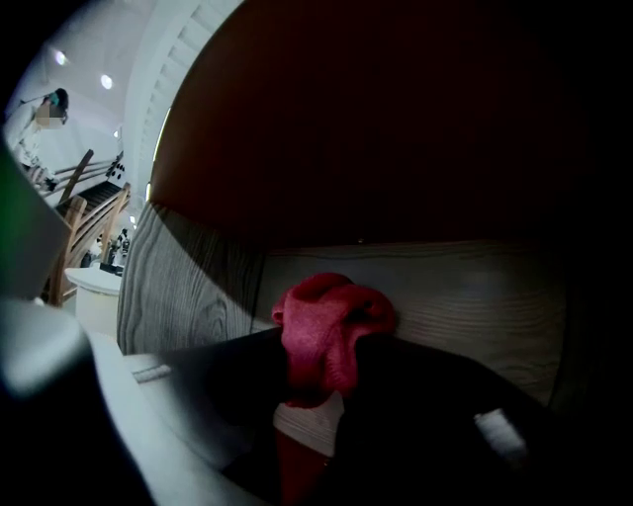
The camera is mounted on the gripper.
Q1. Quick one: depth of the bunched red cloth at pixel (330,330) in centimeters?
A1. Close to 7.8 centimetres.

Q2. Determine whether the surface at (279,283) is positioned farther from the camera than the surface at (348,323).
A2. yes

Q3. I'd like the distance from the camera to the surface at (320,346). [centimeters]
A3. I'd say 7.6 centimetres.

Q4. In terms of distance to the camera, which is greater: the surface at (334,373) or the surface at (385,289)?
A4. The farther one is the surface at (385,289).

